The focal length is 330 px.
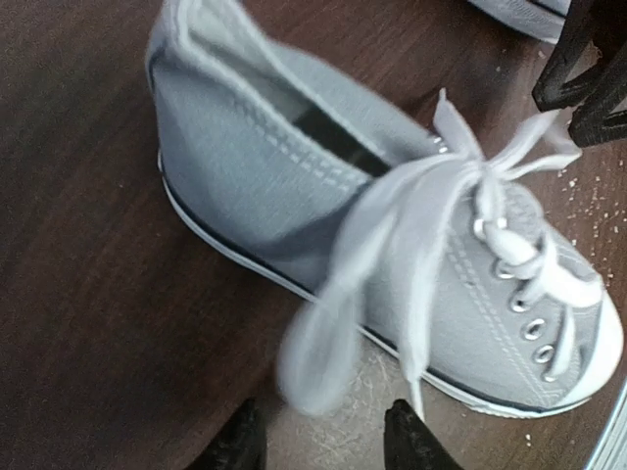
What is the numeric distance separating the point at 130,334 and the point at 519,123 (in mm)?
228

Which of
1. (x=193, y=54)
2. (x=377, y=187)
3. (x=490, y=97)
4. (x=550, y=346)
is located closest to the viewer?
(x=193, y=54)

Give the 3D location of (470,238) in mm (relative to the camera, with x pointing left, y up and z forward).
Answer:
(-40, 2, 83)

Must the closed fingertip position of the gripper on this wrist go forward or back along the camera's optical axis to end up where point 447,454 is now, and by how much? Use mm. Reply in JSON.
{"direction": "back", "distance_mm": 31}

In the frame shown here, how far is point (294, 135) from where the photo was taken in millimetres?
66

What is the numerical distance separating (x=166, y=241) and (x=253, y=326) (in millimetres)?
46

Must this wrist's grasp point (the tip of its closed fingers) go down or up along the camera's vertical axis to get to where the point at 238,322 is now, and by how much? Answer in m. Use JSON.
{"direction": "up", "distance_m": 0.024}

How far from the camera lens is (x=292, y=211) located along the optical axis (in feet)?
0.252

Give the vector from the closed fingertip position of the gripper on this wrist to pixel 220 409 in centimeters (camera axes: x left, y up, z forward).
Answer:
(4.1, -1.2, 2.3)

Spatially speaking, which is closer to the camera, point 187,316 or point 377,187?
point 377,187

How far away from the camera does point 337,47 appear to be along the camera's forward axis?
0.138 metres

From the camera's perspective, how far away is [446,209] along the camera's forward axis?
2.72 inches

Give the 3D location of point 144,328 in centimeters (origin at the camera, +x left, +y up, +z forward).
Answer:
(6.7, -3.2, 11.1)

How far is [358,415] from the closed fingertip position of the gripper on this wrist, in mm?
45

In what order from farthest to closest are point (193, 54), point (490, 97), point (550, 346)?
point (490, 97) → point (550, 346) → point (193, 54)

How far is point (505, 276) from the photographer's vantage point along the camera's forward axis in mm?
87

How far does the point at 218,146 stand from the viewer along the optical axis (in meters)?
0.067

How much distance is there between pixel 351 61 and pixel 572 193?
168 millimetres

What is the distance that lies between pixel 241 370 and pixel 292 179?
83mm

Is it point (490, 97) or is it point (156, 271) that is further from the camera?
point (490, 97)

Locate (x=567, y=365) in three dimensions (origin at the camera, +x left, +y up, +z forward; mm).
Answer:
(-101, -50, 104)

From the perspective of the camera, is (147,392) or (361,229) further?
(147,392)

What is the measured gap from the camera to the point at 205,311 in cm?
11.7

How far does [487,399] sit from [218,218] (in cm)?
12.6

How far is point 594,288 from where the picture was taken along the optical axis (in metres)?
0.095

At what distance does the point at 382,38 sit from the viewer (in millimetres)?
145

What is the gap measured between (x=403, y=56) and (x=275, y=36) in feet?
0.213
